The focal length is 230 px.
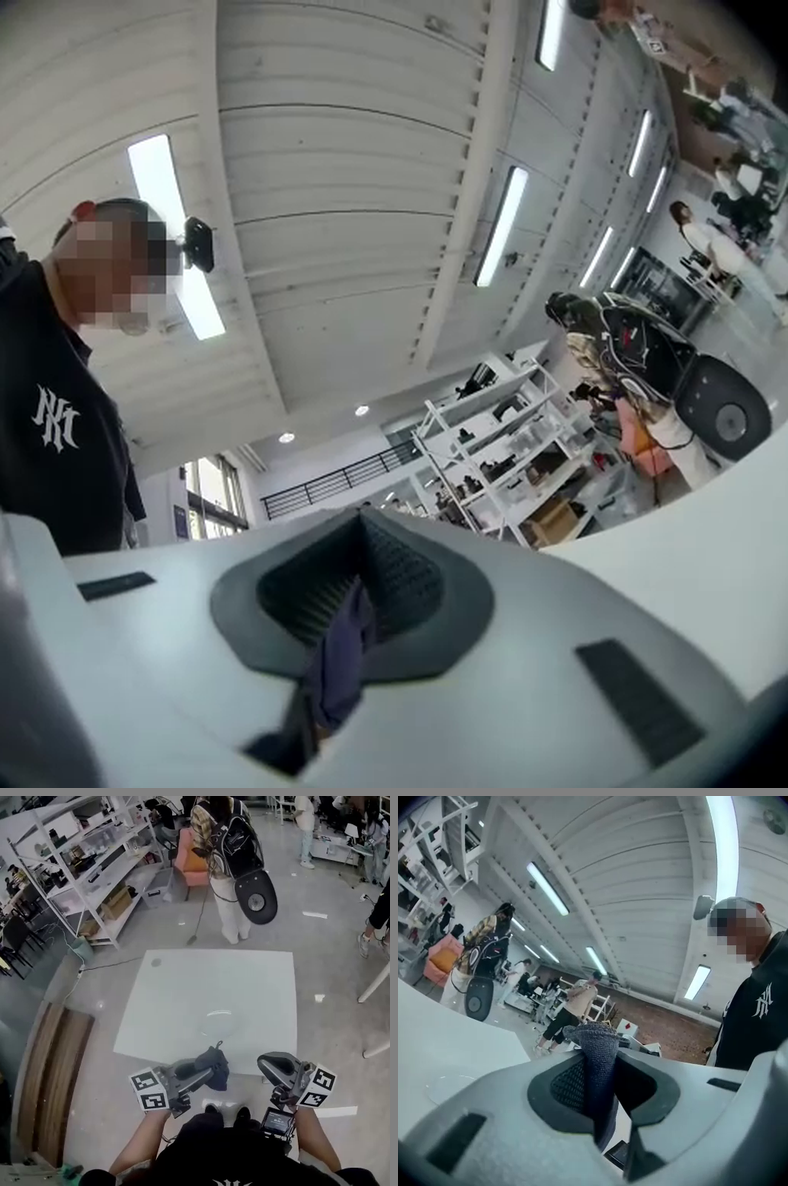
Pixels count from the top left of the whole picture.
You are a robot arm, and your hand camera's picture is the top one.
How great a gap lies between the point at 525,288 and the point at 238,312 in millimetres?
4372

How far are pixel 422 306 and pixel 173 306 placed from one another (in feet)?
8.612

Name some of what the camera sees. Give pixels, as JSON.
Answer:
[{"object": "thin dark fabric strip", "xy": [337, 663]}]

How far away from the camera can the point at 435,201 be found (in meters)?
1.855

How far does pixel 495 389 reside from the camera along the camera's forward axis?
3.010m

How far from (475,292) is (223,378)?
11.249 ft

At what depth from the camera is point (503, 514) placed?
189.7 centimetres

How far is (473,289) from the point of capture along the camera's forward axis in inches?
122.10

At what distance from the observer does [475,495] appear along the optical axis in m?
2.225

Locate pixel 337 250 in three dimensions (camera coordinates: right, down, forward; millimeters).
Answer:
(-451, -1243, 1763)

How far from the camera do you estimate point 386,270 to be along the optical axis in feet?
7.157

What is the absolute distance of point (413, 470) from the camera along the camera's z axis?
8869 mm

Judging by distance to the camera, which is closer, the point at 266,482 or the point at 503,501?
the point at 503,501

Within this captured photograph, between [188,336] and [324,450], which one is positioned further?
[324,450]

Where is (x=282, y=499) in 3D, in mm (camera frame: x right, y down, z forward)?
(-3833, 3752, 7121)

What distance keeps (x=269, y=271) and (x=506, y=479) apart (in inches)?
108.83

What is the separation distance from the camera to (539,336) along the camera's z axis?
18.261 ft

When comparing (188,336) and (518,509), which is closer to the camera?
(188,336)
